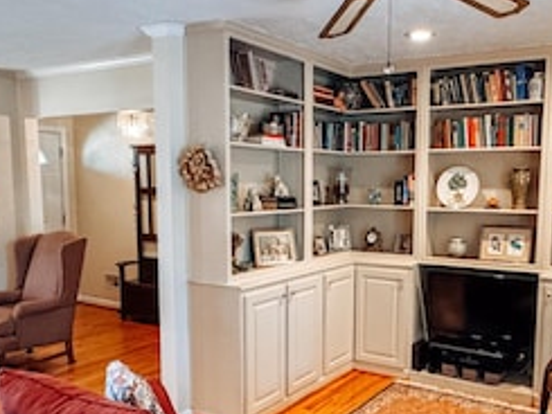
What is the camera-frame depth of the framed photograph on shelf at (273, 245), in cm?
383.6
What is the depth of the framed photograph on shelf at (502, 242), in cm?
407.8
